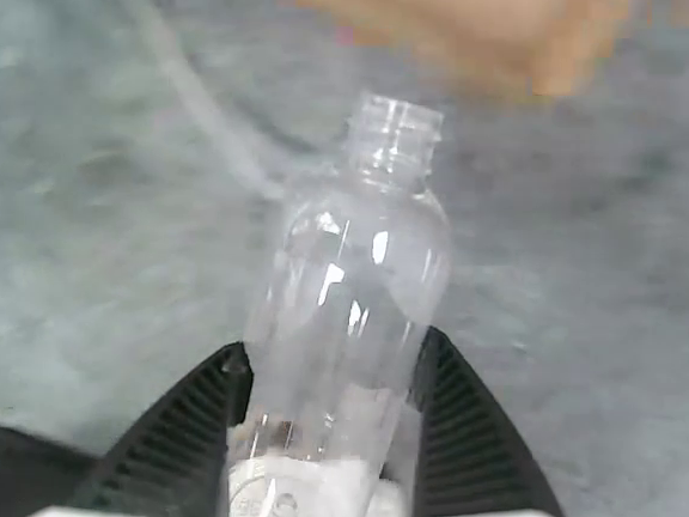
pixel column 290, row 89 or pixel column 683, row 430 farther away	pixel column 683, row 430
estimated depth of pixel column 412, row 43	8.0 in
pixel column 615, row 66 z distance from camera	8.0 in
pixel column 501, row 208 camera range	8.6 in
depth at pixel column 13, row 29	8.2 in
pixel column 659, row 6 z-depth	7.8 in
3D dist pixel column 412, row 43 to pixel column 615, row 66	3.0 in
